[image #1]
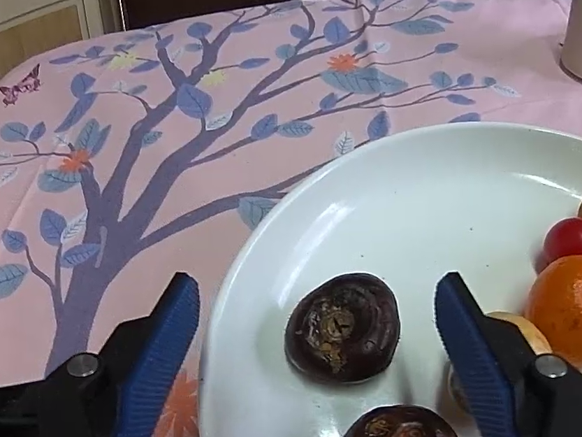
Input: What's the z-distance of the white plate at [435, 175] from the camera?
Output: 22.1 centimeters
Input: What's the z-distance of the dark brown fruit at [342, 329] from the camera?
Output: 15.2 centimeters
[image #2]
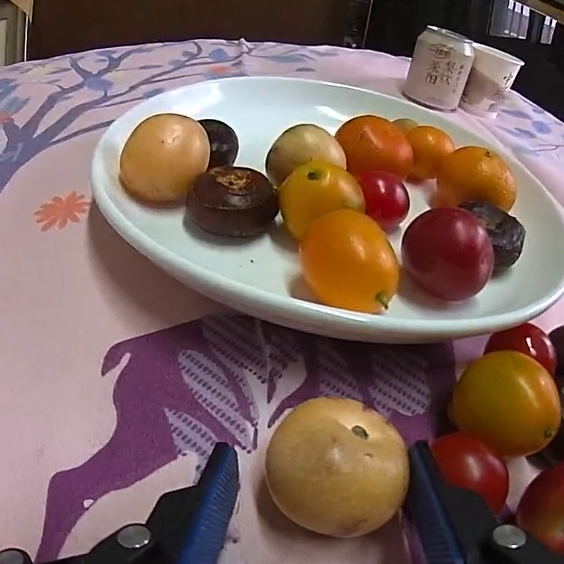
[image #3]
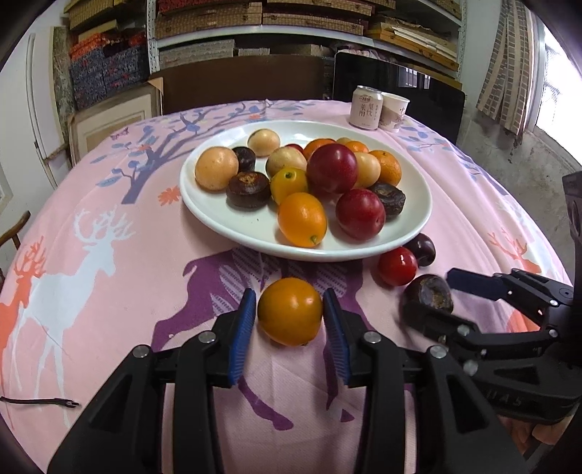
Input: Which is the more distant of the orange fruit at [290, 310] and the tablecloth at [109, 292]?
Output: the tablecloth
